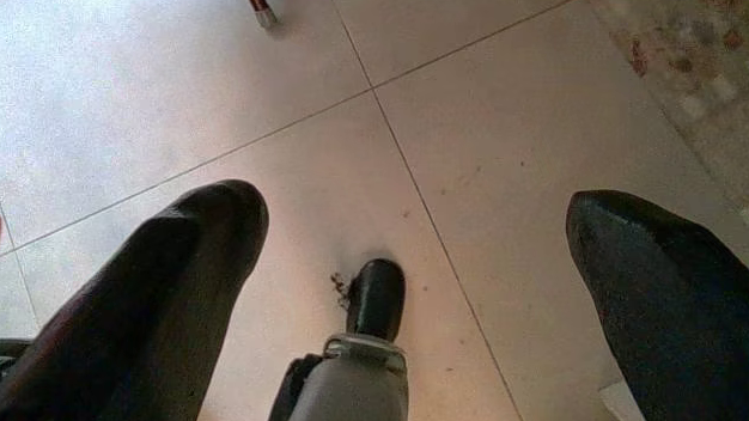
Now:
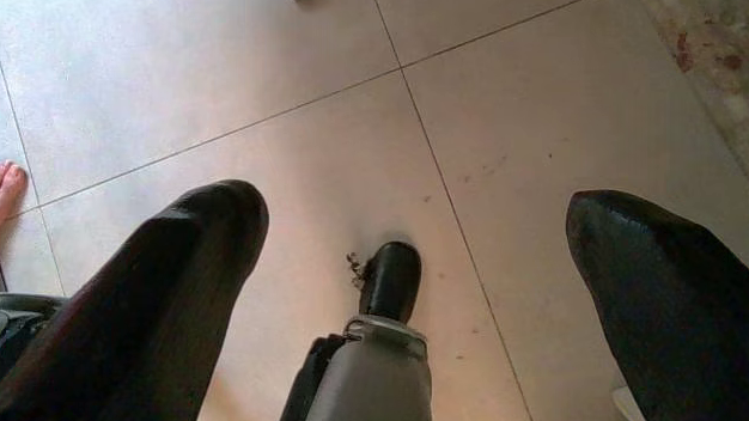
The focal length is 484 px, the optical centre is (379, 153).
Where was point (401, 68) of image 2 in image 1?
[372, 89]
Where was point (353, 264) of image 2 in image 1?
[338, 285]
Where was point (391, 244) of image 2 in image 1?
[374, 262]
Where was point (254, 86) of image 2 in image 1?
[229, 115]
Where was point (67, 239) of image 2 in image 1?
[44, 282]
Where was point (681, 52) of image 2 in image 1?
[636, 58]
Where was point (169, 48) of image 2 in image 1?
[141, 82]
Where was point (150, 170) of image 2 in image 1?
[127, 205]
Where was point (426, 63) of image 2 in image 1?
[396, 83]
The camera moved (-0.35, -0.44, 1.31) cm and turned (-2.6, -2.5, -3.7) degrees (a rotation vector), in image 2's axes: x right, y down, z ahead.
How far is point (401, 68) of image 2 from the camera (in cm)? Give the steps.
Same point in image 1: (372, 89)
Lens distortion: small
Without the rotation = (372, 89) rotated by (2.6, 2.5, 3.7) degrees = (398, 67)
Shift in x = 398 - 401 = -3 px, too small to triangulate
Depth ≈ 67.7 cm
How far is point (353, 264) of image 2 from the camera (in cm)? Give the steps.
Same point in image 1: (338, 285)
Lens distortion: small
Without the rotation = (338, 285) rotated by (2.6, 2.5, 3.7) degrees = (352, 259)
Shift in y = 259 - 264 = -5 px, too small to triangulate
Depth ≈ 66.3 cm
